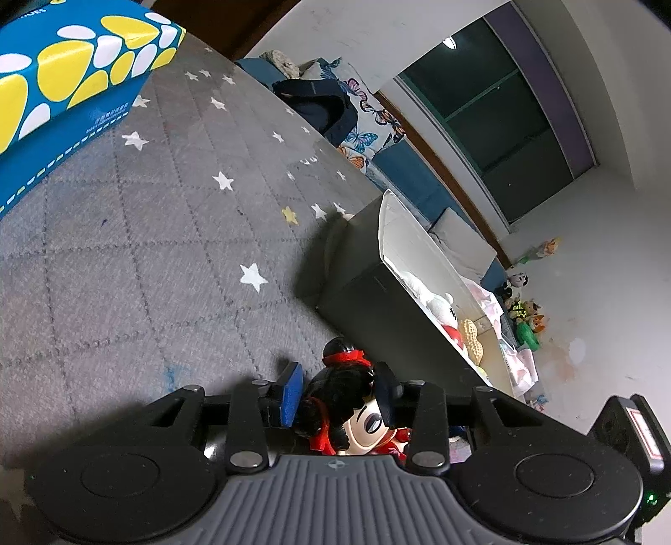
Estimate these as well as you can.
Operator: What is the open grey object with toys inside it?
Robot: A storage box
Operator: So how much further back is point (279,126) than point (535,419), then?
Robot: 34.9 cm.
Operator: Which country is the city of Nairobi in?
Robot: Kenya
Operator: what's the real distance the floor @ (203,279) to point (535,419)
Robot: 18.4 cm.
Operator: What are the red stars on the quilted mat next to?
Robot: The stars aren't red; they're mostly white.
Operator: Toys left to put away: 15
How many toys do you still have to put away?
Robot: I still have 15 toys to put away.
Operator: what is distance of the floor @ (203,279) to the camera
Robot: 18.2 cm.
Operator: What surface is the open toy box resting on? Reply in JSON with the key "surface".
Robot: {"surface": "grey quilted mat with stars"}
